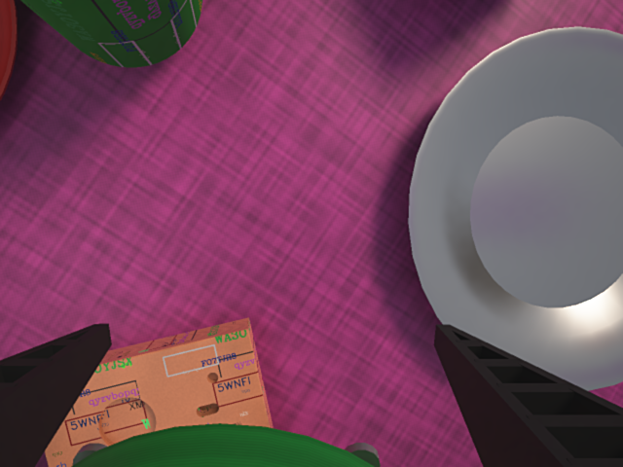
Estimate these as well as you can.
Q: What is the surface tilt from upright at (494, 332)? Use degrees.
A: Around 68°.
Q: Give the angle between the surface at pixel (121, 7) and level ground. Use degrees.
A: Around 89°.
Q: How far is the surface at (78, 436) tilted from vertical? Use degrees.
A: Around 90°.
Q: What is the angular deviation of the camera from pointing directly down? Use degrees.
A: Around 8°.
